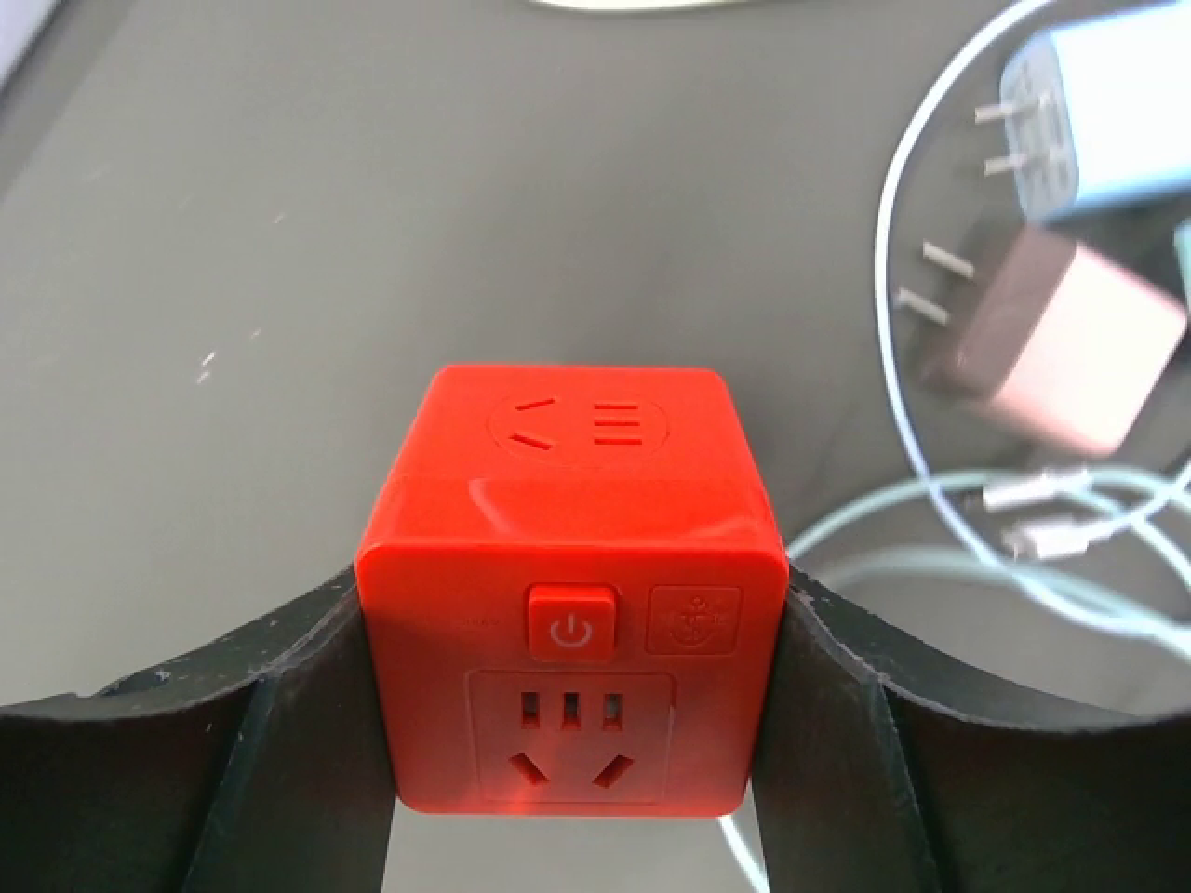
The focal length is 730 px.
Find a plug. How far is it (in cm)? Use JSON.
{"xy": [1056, 343], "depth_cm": 16.5}
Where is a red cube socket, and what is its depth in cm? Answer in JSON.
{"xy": [572, 572], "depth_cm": 9.8}
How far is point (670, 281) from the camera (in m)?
0.20
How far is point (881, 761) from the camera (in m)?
0.07
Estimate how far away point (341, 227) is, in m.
0.20
